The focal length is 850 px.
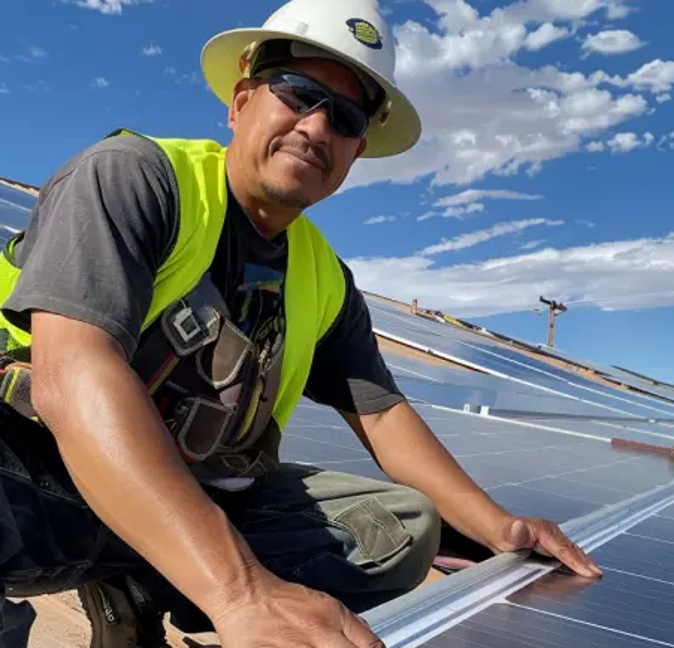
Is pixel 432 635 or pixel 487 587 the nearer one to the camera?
pixel 432 635

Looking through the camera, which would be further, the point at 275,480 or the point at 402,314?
the point at 402,314

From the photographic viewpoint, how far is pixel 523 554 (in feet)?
8.30

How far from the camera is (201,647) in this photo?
3073 millimetres

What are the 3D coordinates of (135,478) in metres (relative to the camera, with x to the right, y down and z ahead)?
(-0.41, 0.32, 1.71)

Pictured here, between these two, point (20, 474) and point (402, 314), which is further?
point (402, 314)

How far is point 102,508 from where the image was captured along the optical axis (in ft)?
5.80

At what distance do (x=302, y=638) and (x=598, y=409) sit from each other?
1029cm

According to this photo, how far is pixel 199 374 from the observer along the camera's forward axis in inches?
98.1

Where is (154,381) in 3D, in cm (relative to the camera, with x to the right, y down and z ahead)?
(-52, 16, 240)

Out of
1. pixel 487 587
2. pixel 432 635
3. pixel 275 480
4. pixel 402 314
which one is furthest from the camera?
pixel 402 314

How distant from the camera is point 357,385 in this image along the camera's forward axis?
3.22 metres

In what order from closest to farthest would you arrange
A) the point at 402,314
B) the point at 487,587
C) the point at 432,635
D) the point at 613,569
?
the point at 432,635 < the point at 487,587 < the point at 613,569 < the point at 402,314

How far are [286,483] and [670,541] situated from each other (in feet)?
4.66

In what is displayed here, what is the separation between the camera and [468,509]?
112 inches

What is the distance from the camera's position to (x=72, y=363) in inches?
72.7

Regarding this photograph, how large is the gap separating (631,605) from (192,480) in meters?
1.23

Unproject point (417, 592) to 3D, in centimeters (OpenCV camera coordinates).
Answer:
(19, 62, 192)

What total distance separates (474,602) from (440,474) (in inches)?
41.7

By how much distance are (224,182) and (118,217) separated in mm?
619

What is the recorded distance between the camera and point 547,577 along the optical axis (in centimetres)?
237

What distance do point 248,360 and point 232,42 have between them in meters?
1.18

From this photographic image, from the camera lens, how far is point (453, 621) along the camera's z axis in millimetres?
1838
